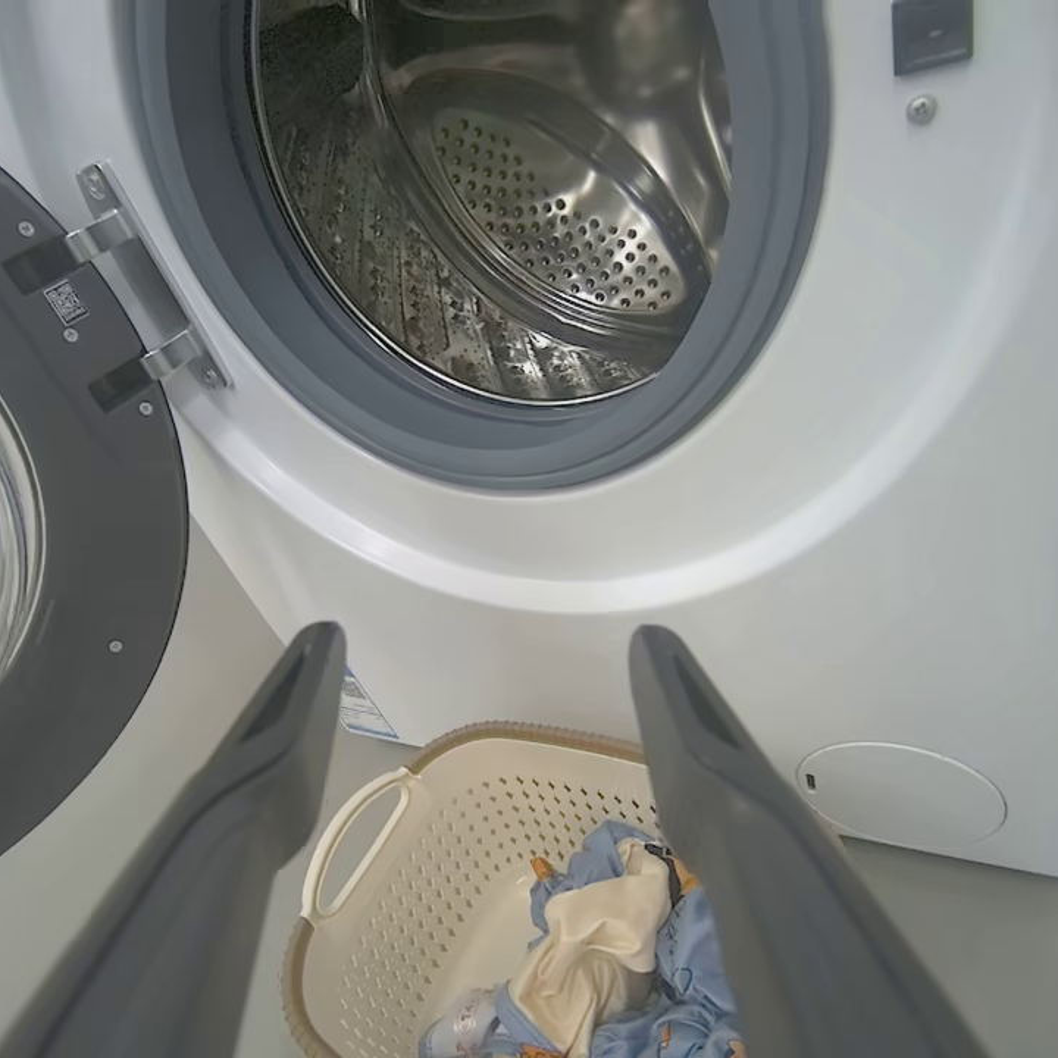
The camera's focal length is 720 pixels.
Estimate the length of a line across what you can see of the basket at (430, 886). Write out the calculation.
Actual size ≈ 22.9 cm
Edge pixels: (284, 1005), (613, 739)
Apparent size = √((613 − 284)² + (1005 − 739)²) = 423 px
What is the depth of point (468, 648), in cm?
49.8
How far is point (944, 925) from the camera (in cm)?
40.9
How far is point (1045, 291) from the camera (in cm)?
21.4
